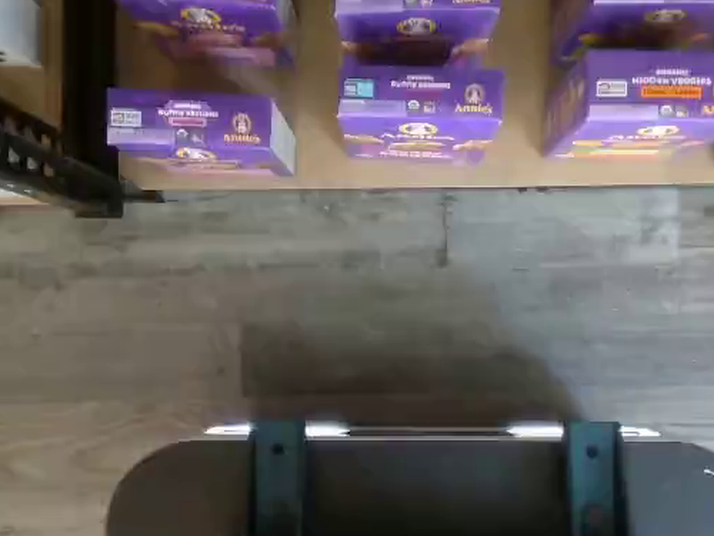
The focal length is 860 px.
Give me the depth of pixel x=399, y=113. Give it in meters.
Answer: 0.736
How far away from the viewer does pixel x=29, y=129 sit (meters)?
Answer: 0.772
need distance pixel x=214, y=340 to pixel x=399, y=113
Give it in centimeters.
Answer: 41.1
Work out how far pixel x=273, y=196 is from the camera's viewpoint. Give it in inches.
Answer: 40.2
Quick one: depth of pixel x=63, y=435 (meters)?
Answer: 1.025
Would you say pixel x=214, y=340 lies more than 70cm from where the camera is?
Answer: Yes
